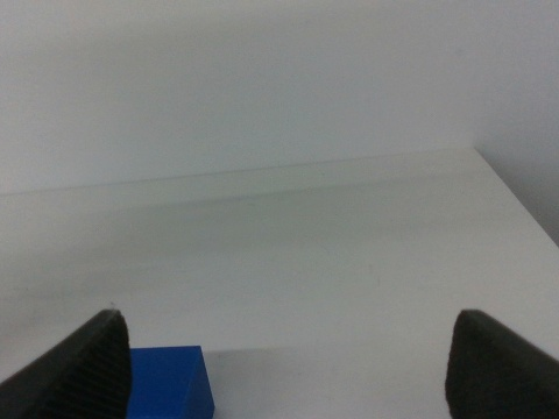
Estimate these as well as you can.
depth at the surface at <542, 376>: 8.8 centimetres
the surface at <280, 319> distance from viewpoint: 39.6 centimetres
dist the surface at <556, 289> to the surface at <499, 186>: 17.5 centimetres
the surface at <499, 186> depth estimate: 55.1 centimetres
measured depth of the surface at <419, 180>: 58.0 centimetres
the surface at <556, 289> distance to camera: 39.8 centimetres
